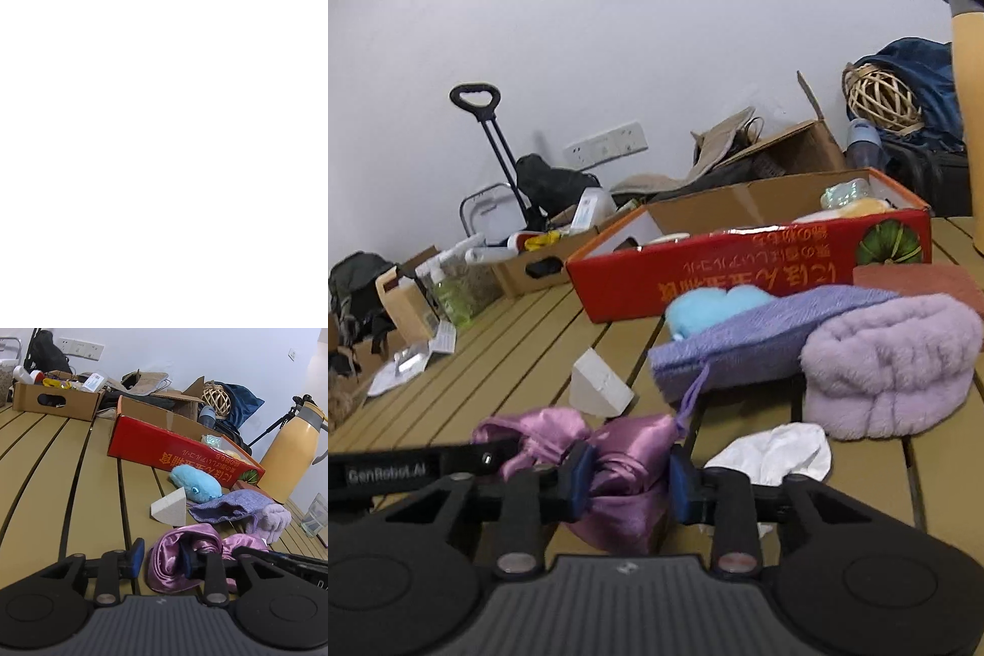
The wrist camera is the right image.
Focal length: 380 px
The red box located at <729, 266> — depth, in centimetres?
Maybe 29.4 centimetres.
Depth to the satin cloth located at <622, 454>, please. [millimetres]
It's about 124 millimetres away.
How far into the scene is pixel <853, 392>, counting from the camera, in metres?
0.152 metres from the camera.
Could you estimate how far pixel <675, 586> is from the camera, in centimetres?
Approximately 4.8 centimetres.
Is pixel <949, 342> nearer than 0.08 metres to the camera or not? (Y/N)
N
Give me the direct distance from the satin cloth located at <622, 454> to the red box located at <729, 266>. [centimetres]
Looks like 20.6 centimetres.
